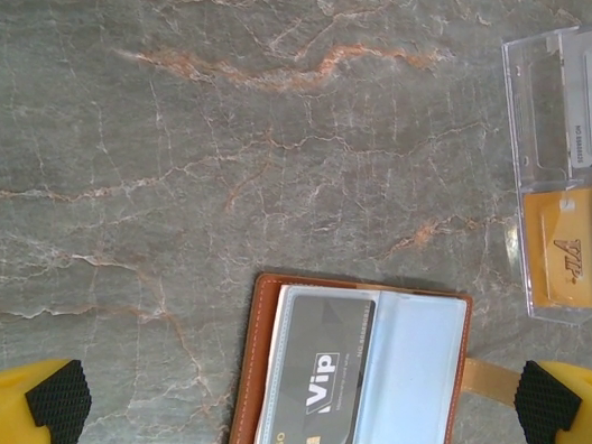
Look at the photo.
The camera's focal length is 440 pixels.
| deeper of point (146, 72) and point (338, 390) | point (338, 390) |
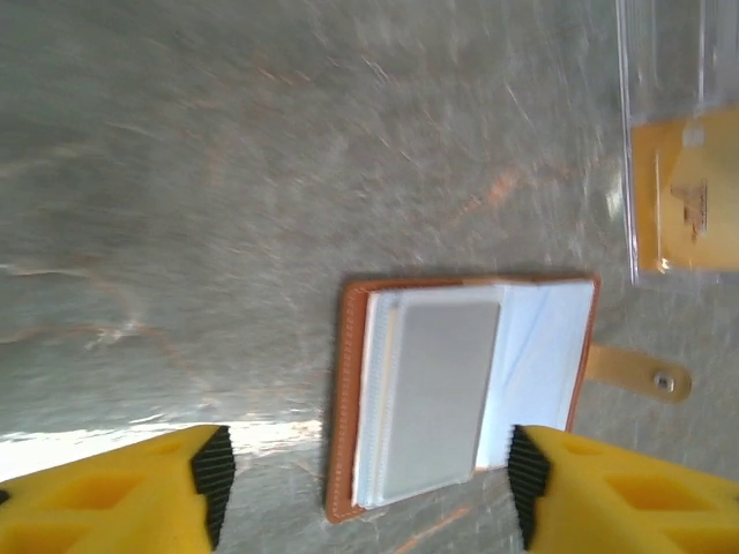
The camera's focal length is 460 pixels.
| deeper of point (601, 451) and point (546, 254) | point (546, 254) |
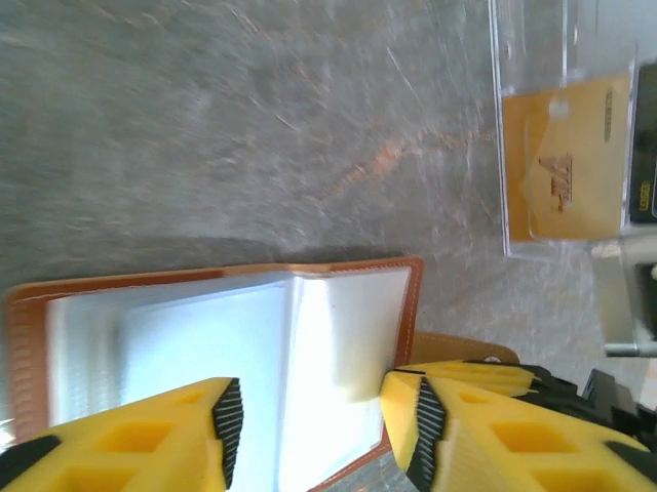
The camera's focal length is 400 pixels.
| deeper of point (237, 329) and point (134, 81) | point (237, 329) |
